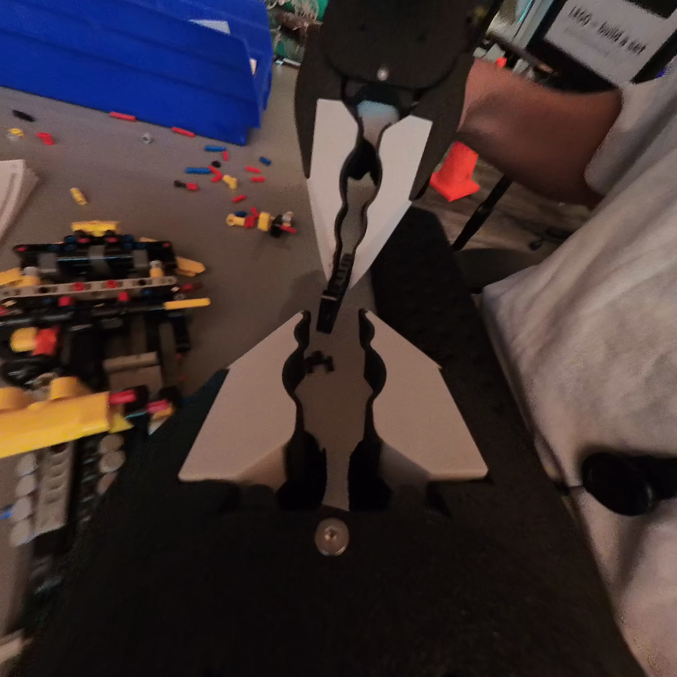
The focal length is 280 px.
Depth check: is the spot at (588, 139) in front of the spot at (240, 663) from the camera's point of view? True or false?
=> False.
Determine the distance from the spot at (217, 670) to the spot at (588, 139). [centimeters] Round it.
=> 40 centimeters.
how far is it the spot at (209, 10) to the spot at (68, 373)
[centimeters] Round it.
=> 54 centimeters.
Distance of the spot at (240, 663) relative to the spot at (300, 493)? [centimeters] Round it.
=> 14 centimeters.
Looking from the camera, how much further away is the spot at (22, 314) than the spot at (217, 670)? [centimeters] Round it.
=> 10 centimeters.
